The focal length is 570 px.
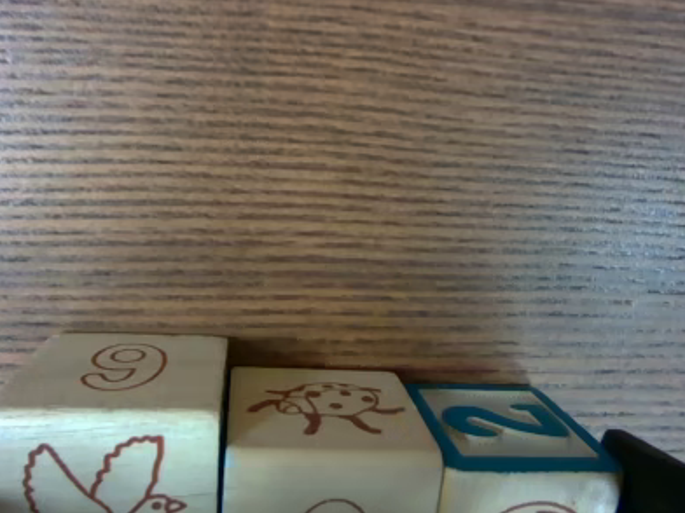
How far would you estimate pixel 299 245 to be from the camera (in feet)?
0.333

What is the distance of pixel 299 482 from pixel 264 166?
0.051 meters

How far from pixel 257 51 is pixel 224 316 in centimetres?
4.7

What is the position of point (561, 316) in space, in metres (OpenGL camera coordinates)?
(0.043, -0.012, -0.113)

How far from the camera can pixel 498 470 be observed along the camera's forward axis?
0.264ft

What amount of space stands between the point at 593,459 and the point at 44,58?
0.106 m

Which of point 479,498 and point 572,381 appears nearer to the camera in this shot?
point 479,498

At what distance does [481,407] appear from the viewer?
0.329 feet

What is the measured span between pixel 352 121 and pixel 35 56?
0.173ft

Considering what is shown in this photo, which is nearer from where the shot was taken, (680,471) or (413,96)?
(680,471)

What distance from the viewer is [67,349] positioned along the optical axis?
91 mm

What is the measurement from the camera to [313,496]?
7.8 centimetres

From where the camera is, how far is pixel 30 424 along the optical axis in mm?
71

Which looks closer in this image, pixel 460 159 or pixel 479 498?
pixel 479 498

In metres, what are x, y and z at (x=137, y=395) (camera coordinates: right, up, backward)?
(-0.029, -0.019, -0.078)

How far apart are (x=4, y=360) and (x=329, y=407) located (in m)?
0.059

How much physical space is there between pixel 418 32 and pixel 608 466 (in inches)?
2.96

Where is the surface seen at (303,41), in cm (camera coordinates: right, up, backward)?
(-0.7, 3.6, -9.5)

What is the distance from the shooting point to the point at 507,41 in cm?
10.0

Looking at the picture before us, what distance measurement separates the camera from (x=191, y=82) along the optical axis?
93 mm

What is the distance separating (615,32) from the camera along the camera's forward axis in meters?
0.103
